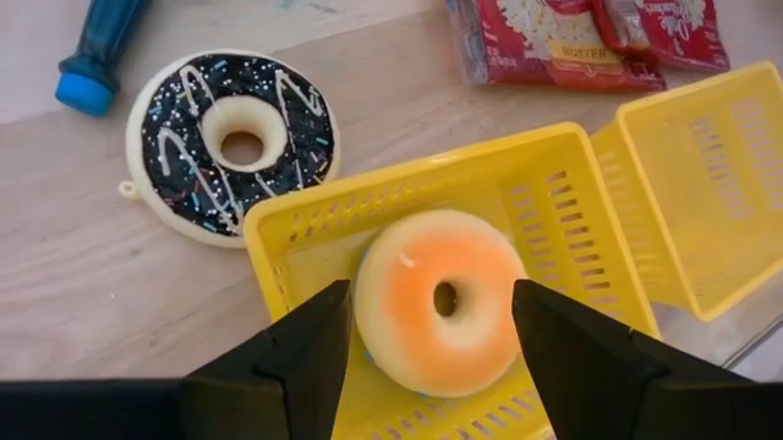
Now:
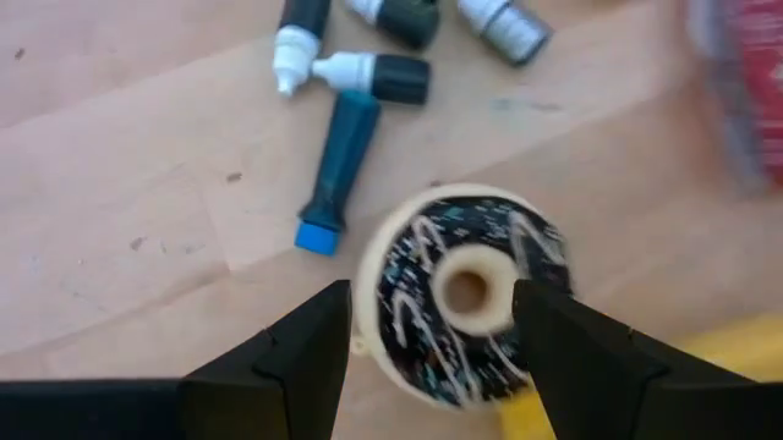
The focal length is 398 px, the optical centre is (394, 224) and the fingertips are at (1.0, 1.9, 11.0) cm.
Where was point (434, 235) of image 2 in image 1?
[201, 83]
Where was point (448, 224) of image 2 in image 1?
[216, 75]
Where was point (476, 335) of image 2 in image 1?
[243, 172]
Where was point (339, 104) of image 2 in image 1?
out of view
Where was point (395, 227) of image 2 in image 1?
[164, 77]
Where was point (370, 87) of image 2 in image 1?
out of view
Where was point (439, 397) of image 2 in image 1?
[205, 224]
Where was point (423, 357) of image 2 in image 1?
[189, 187]
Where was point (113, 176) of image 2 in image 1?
out of view
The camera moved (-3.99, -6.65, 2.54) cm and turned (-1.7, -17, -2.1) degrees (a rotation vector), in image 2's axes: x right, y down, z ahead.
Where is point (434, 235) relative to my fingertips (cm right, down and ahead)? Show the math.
In image 1: (201, 83)
Lens distortion: small
With the camera's turn undone = (201, 83) rotated by (1.7, 17, 2.1) degrees = (336, 78)
Shift in y = 78 - 235 = -157 px
Pixels from centre = 78 - 224 = -146 px
Depth = (focal length · move down - pixels from centre · move ahead) / shift = (398 · (-6.65) - (-146) · 2.54) / (-157) = (-2646.7 - (-370.84)) / (-157) = -2275.86 / (-157) = 14.5 cm
Right of the camera = (x - centre x) · depth / focal length = (434 - 394) · 14.5 / 398 = 1.5 cm
Down from the camera = (y - centre y) · depth / focal length = (235 - 224) · 14.5 / 398 = 0.4 cm
Offset = (right, down, depth) - fingertips = (1.5, 0.4, 14.5) - (1.0, 1.9, 11.0) = (0.5, -1.5, 3.5) cm
Would closing now pinch that exact spot? no
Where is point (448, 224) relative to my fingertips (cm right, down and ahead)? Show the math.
In image 1: (216, 75)
Lens distortion: small
With the camera's turn undone = (216, 75) rotated by (1.7, 17, 2.1) degrees = (348, 70)
Shift in y = 70 - 224 = -154 px
Pixels from centre = 70 - 224 = -154 px
Depth = (focal length · move down - pixels from centre · move ahead) / shift = (398 · (-6.65) - (-154) · 2.54) / (-154) = (-2646.7 - (-391.16)) / (-154) = -2255.54 / (-154) = 14.6 cm
Right of the camera = (x - centre x) · depth / focal length = (448 - 394) · 14.6 / 398 = 2.0 cm
Down from the camera = (y - centre y) · depth / focal length = (224 - 224) · 14.6 / 398 = 0.0 cm
Offset = (right, down, depth) - fingertips = (2.0, 0.0, 14.6) - (1.0, 1.9, 11.0) = (1.0, -1.9, 3.6) cm
Would closing now pinch that exact spot? no
